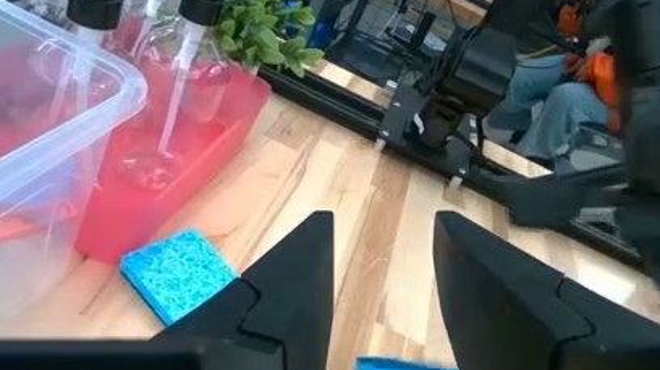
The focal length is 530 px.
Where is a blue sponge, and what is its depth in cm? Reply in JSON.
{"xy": [177, 270], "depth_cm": 36.7}
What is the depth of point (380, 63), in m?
2.667
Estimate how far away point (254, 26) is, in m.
0.524
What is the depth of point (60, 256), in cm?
32.6
